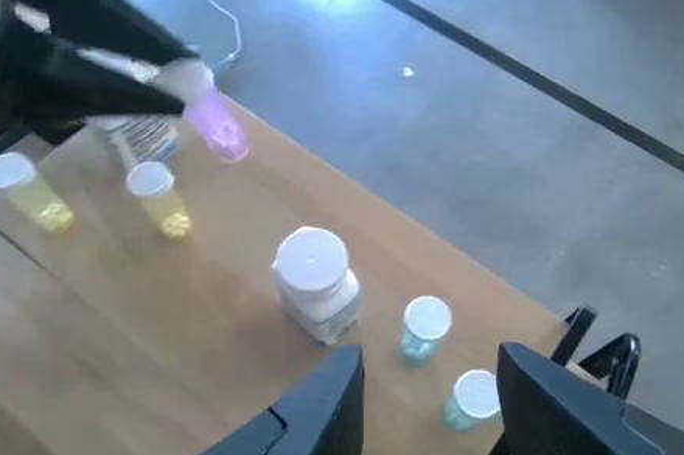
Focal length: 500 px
[INFO] the white-capped bottle @ (316, 278) depth from viewpoint (centimetres): 27.1
[INFO] L/R of the white-capped bottle @ (316, 278) w.r.t. gripper: left
[INFO] end-effector offset to the pink bottle @ (185, 79) (centimetres): 11.1 left, 6.1 up, 16.7 forward
